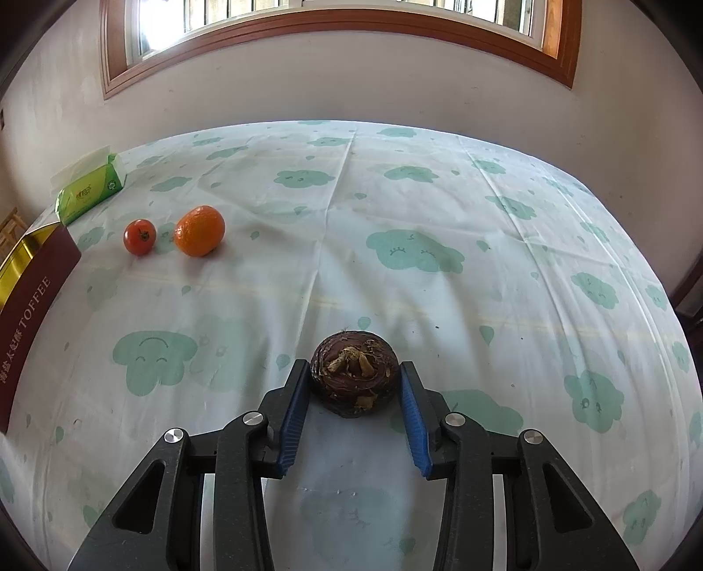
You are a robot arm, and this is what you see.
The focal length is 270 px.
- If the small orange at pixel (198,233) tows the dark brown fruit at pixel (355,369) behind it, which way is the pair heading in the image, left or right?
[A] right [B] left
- [B]
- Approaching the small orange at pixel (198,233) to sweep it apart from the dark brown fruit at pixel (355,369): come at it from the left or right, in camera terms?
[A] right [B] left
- [A]
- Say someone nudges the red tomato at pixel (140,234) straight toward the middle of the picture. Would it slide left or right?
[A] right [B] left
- [A]
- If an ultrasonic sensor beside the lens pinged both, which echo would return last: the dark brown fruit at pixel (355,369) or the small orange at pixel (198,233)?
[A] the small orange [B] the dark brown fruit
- [A]
